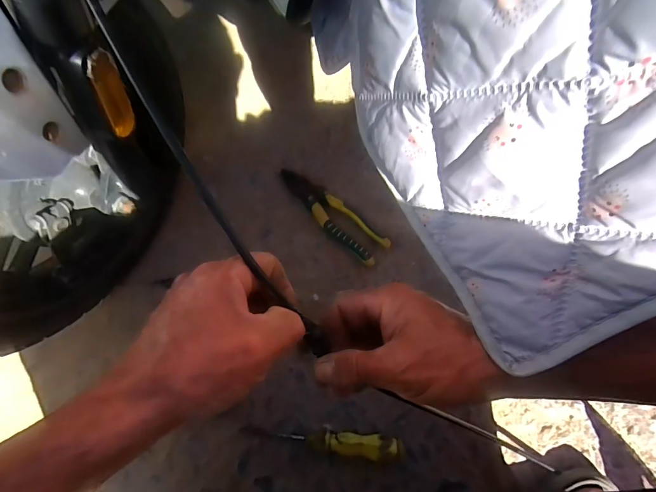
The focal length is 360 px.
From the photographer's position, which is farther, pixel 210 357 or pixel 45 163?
pixel 45 163

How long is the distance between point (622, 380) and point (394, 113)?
19.5 cm

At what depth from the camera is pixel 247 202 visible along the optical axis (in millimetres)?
557

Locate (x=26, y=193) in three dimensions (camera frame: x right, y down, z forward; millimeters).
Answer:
(-256, -44, 309)

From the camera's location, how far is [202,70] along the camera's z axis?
0.61 m

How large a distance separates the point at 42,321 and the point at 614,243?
500 millimetres

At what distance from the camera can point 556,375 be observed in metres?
0.20

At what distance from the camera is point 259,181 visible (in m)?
0.56

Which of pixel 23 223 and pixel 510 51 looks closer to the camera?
pixel 510 51

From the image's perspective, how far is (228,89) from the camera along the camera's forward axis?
60.1 centimetres

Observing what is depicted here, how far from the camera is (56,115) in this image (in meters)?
0.26

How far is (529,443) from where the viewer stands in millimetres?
476

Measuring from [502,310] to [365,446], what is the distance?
0.32 m

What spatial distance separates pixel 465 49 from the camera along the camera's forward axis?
16.4cm

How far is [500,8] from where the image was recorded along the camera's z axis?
5.64 inches

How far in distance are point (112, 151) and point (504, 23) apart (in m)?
0.31

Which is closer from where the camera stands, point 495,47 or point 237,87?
point 495,47

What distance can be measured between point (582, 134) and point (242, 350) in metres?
0.19

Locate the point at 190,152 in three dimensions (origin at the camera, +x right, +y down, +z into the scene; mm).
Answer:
(-212, -145, 564)

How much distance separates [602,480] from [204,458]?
0.49 meters

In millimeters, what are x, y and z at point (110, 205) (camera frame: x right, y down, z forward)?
(-206, -39, 345)

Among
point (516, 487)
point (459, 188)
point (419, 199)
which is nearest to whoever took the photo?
point (459, 188)

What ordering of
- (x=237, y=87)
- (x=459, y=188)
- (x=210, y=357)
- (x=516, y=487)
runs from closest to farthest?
(x=210, y=357) < (x=459, y=188) < (x=516, y=487) < (x=237, y=87)
